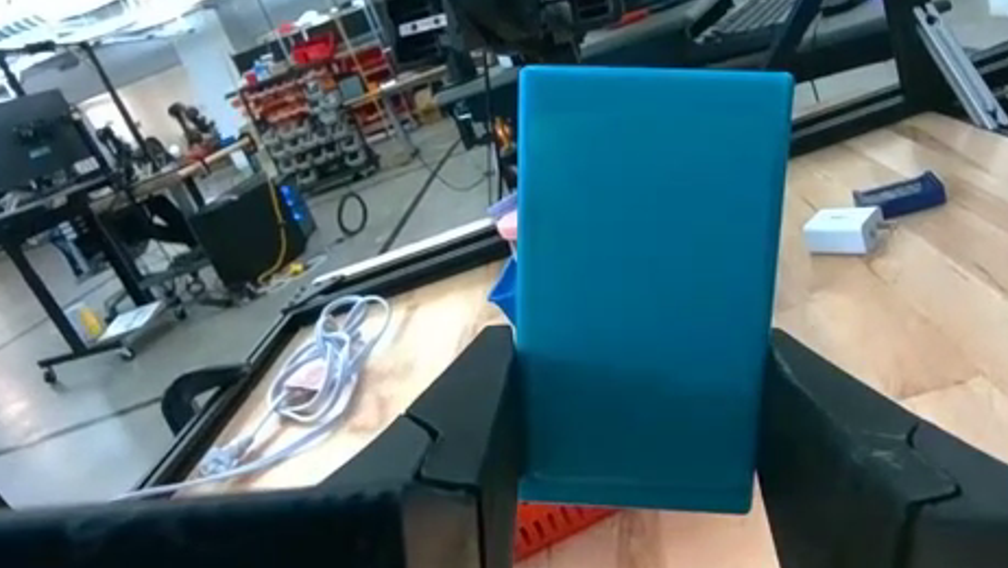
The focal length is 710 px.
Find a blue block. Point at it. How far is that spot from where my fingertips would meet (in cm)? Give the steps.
Where the fingertips would meet: pixel (658, 359), depth ≈ 11.0 cm
Blue block: pixel (653, 143), depth ≈ 8.8 cm
Forward = object depth - fingertip depth = 8.8 - 11.0 = -2.2 cm
Right of the fingertips ≈ -0.3 cm
Down from the fingertips ≈ -3.1 cm
Distance = √(forward² + right² + down²) = √((-2.2)² + (-0.3)² + (-3.1)²) = 3.8 cm
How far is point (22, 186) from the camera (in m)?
3.352
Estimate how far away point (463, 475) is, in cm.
6.3
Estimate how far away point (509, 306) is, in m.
0.507
